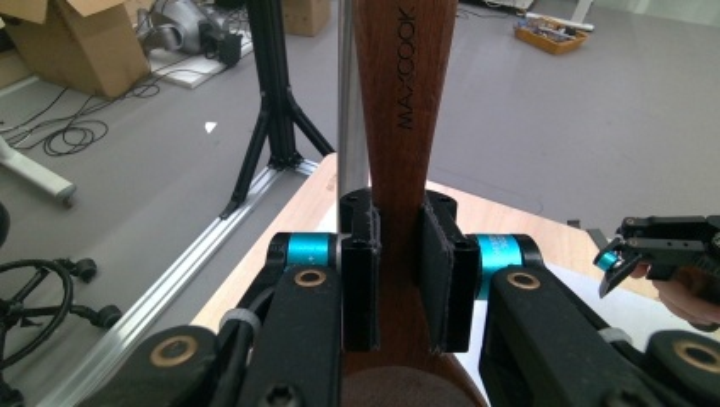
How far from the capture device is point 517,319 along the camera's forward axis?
0.06m

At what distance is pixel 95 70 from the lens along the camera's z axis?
169.2 cm

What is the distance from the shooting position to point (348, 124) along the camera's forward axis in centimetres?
19.7

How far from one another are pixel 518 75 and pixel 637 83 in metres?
0.73

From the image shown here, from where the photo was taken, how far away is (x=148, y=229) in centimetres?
128.1

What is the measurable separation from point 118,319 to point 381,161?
1.23m

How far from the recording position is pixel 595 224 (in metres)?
1.41

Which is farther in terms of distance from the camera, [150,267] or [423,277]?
[150,267]

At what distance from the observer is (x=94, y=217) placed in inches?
51.37

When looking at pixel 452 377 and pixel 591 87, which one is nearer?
pixel 452 377

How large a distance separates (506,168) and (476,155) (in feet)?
0.48

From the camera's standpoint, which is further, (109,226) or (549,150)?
(549,150)

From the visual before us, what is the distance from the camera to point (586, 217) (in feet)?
4.71

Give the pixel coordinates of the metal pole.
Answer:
(343, 102)

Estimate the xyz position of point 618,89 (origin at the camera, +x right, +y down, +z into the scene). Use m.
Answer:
(1.548, -0.673, 2.162)

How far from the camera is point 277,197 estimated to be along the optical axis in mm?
1436

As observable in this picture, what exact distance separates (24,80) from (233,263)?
170.9cm

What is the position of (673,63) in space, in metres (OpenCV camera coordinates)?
(2.105, -0.927, 2.435)
